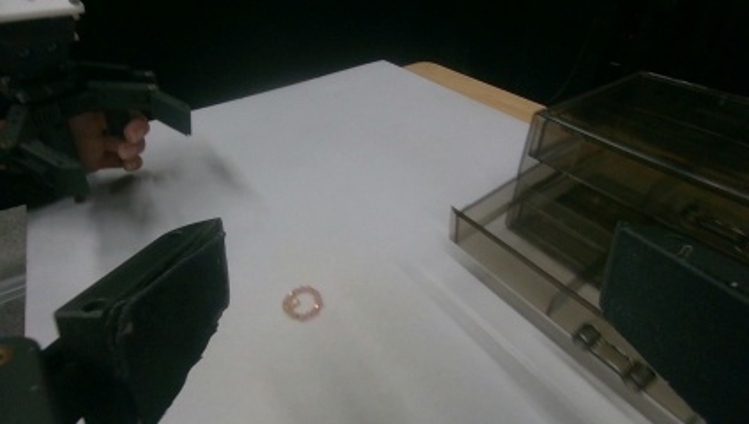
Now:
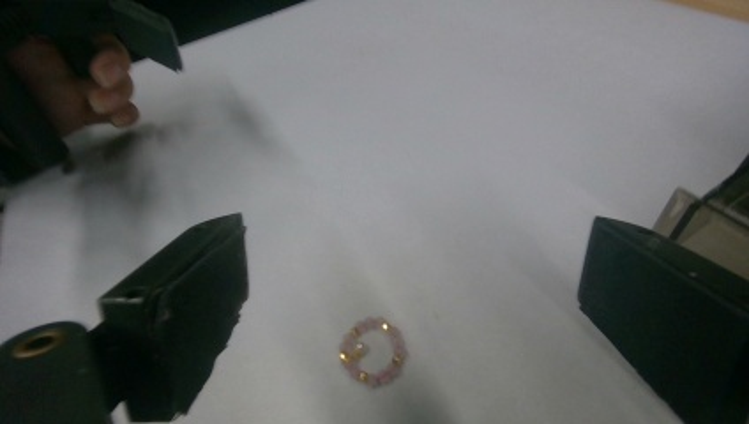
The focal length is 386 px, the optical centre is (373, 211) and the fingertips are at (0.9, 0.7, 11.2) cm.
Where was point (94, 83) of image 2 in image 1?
[124, 139]
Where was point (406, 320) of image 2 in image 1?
[325, 287]
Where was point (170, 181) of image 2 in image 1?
[166, 208]
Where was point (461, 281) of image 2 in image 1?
[360, 266]
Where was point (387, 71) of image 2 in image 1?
[323, 141]
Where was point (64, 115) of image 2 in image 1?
[89, 159]
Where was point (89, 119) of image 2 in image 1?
[104, 164]
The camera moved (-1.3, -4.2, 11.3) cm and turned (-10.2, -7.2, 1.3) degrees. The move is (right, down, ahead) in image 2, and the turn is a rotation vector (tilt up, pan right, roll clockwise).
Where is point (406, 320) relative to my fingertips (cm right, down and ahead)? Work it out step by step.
Match in image 1: (325, 287)
Lens distortion: small
Corrected for the turn = (325, 287) rotated by (10.2, 7.2, -1.3) degrees = (375, 217)
Shift in y = 217 − 320 = -103 px
Pixels from centre = 217 − 211 = 6 px
Depth = (focal length × move down − pixels from centre × move ahead) ÷ shift = (386 × (-4.2) − 6 × 11.3) ÷ (-103) = (-1621.2 − 67.8) ÷ (-103) = -1689 ÷ (-103) = 16.4 cm
Right of the camera = (x − centre x) × depth ÷ focal length = (406 − 373) × 16.4 ÷ 386 = 1.4 cm
Down from the camera = (y − centre y) × depth ÷ focal length = (320 − 211) × 16.4 ÷ 386 = 4.6 cm
Offset = (right, down, depth) − fingertips = (1.4, 4.6, 16.4) − (0.9, 0.7, 11.2) = (0.5, 3.9, 5.2) cm
Between the fingers? no
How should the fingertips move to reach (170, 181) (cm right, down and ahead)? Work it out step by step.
Match in image 1: (166, 208)
Lens distortion: small
Corrected for the turn = (166, 208) rotated by (10.2, 7.2, -1.3) degrees = (221, 145)
Shift in x = 221 − 170 = 51 px
Pixels from centre = 221 − 373 = -152 px
Depth = (focal length × move right − pixels from centre × move ahead) ÷ shift = (386 × (-1.3) − (-152) × 11.3) ÷ 51 = (-501.8 − (-1717.6)) ÷ 51 = 1215.8 ÷ 51 = 23.8 cm
Right of the camera = (x − centre x) × depth ÷ focal length = (170 − 373) × 23.8 ÷ 386 = -12.5 cm
Down from the camera = (y − centre y) × depth ÷ focal length = (181 − 211) × 23.8 ÷ 386 = -1.8 cm
Offset = (right, down, depth) − fingertips = (-12.5, -1.8, 23.8) − (0.9, 0.7, 11.2) = (-13.4, -2.5, 12.6) cm
Between the fingers? no
